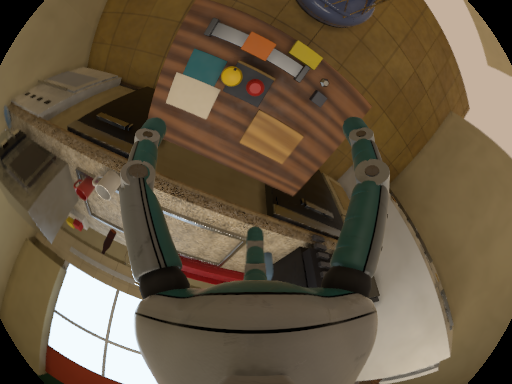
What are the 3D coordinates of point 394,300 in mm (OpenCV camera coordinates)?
(906, 710, 703)

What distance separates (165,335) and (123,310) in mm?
1751

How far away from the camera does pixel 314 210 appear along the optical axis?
2.946ft

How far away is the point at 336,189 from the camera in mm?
1426

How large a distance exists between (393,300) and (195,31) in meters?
1.599

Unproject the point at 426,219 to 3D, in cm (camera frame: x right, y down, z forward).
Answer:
(175.8, 28.4, 113.5)

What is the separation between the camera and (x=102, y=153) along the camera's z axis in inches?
18.82

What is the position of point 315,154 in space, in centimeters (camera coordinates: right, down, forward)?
(19.9, -12.6, 54.5)

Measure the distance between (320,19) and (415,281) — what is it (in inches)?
70.41

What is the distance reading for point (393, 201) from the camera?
3.670 feet

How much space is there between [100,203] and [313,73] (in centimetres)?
101.3

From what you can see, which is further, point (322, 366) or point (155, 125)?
point (155, 125)

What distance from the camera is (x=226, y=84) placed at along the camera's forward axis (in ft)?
1.144

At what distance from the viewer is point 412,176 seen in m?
1.426

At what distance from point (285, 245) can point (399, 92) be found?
65.41 inches

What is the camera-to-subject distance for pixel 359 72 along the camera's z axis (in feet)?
3.126

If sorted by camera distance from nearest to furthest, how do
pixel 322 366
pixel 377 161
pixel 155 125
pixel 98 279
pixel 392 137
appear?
pixel 322 366 < pixel 377 161 < pixel 155 125 < pixel 98 279 < pixel 392 137

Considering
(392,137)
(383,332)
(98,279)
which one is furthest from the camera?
(392,137)

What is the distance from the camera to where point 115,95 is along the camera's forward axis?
80.4cm

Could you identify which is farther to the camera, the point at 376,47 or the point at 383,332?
the point at 376,47

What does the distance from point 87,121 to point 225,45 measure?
714mm

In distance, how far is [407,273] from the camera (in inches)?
28.12

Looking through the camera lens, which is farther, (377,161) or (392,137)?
(392,137)
